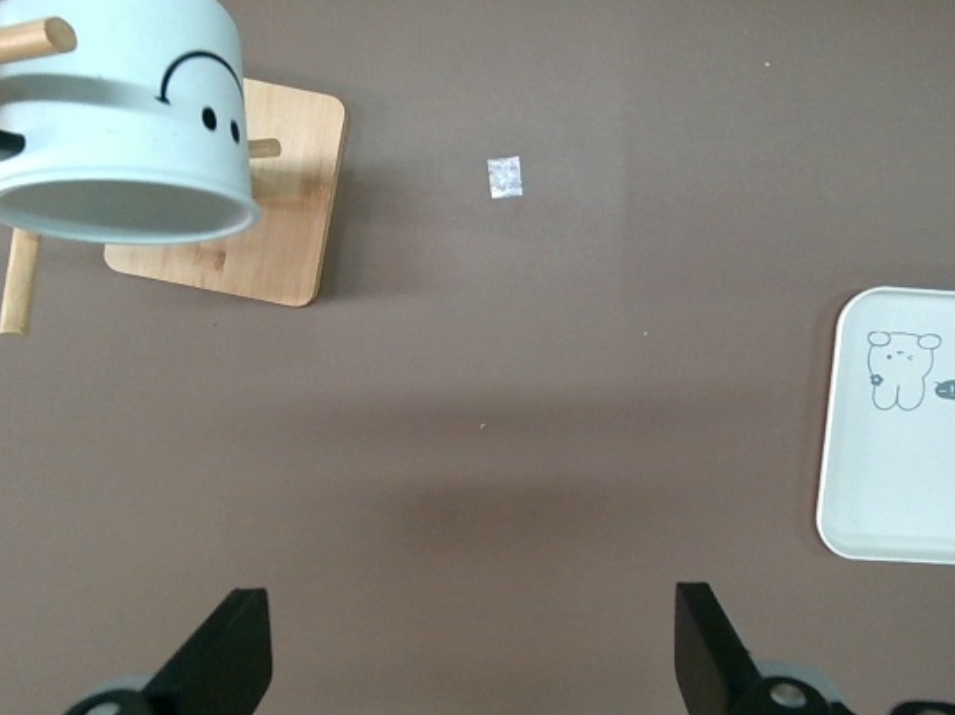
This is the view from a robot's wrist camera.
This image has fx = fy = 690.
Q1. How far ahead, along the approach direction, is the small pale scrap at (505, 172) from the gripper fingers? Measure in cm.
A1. Roughly 37.4cm

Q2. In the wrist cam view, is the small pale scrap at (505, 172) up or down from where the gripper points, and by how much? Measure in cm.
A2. 15.8cm up

